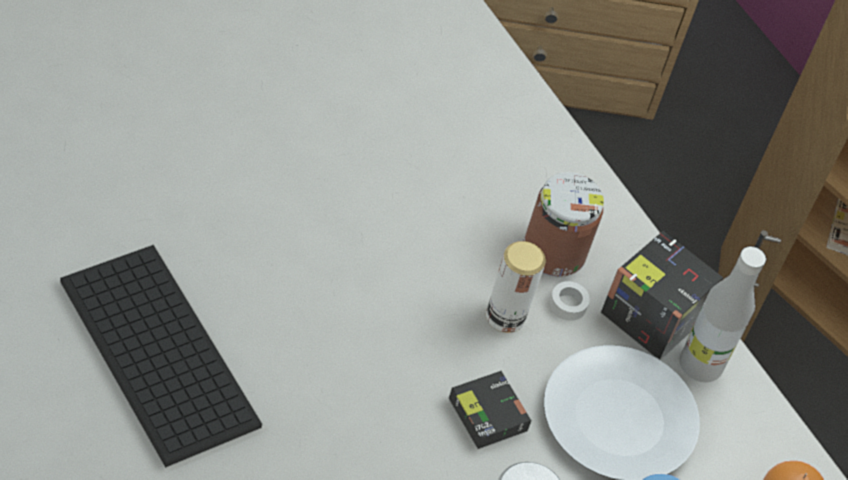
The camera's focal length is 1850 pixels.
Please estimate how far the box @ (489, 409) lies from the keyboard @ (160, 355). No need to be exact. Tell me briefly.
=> Between the box @ (489, 409) and the keyboard @ (160, 355), the distance is 0.4 m.
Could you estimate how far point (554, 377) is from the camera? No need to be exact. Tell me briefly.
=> Relative to the camera, point (554, 377) sits at a depth of 2.4 m.
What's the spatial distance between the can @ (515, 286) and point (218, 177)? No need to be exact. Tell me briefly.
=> From the can @ (515, 286) to point (218, 177) it is 0.4 m.
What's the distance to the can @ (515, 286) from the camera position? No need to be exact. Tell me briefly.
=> The distance from the camera to the can @ (515, 286) is 2.3 m.
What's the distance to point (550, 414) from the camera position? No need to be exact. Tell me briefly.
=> The estimated depth of point (550, 414) from the camera is 2.3 m.
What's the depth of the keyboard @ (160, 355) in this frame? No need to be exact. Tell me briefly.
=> Seen from the camera, the keyboard @ (160, 355) lies at a depth of 2.3 m.
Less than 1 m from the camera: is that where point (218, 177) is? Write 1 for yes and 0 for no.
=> 0
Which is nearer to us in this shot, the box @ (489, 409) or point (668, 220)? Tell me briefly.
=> Weighing the box @ (489, 409) against point (668, 220) for camera distance, the nearer is the box @ (489, 409).
